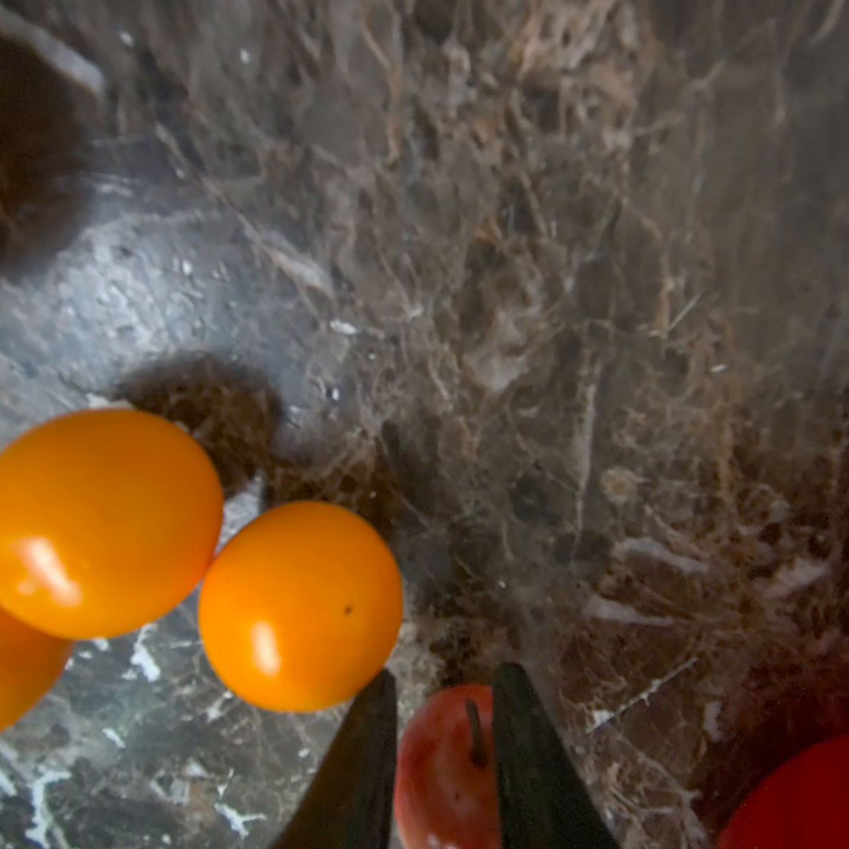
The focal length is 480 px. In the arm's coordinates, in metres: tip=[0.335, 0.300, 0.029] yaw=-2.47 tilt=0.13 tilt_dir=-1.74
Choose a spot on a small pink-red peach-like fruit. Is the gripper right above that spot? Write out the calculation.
Small pink-red peach-like fruit: at (438, 764)
Going straight down, the gripper lands at: (439, 629)
Error right in the picture ≈ -0.002 m
Error up in the picture ≈ -0.009 m
Picture right, in the arm's axes = (cos(yaw), sin(yaw)) = (cos(-2.47), sin(-2.47)) = (-0.783, -0.622)
Picture up, in the arm's axes = (-sin(yaw), cos(yaw)) = (0.622, -0.783)
Move = error right × picture right + error up × picture up = -0.002 × (-0.783, -0.622) + (-0.009) × (0.622, -0.783) = (-0.004, 0.008) m
Target = tip + move = (0.335, 0.300) + (-0.004, 0.008) = (0.331, 0.308) m
Distance to move = √((-0.004)² + 0.008²) = 0.009 m
Lined up (within 0.02 m)? 0.009 < 0.02, so yes
